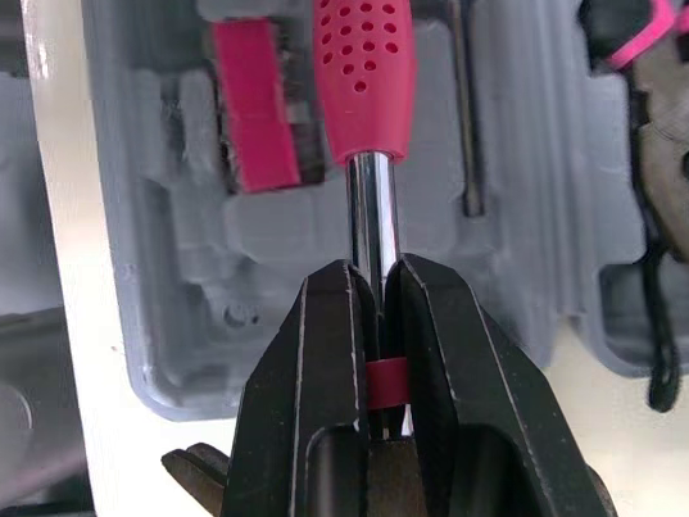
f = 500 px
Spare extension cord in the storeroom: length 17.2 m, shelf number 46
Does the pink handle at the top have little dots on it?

Yes, the pink handle is covered with small dots.

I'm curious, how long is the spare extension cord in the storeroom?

17.2 m

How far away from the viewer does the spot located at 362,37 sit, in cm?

9.5 centimeters

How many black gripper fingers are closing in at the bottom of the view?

Two fingers

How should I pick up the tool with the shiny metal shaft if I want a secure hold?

Grasp it firmly by its handle rather than by the smooth, slippery shaft.

